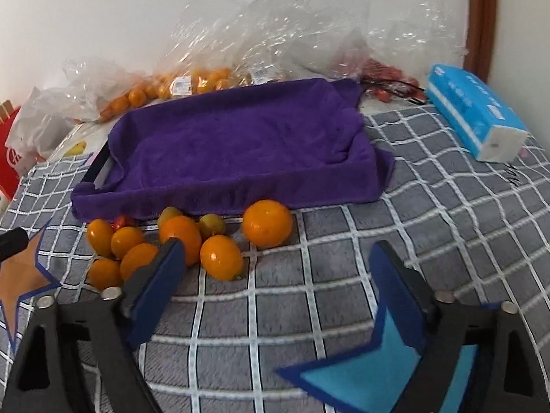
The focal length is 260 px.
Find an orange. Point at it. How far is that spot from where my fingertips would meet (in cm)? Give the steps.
Where the fingertips would meet: at (279, 243), depth ≈ 12.9 cm
Orange: at (266, 220), depth ≈ 19.6 cm
Forward = object depth − fingertip depth = 19.6 − 12.9 = 6.7 cm
Right of the fingertips ≈ -0.9 cm
Down from the fingertips ≈ 0.0 cm
Straight-line distance = √(forward² + right² + down²) = √(6.7² + (-0.9)² + 0.0²) = 6.8 cm
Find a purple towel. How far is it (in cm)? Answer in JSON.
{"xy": [289, 143], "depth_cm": 29.5}
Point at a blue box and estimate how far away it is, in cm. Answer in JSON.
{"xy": [486, 124], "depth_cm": 21.1}
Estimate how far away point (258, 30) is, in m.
0.398
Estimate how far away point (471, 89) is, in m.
0.247
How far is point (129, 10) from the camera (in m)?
0.414
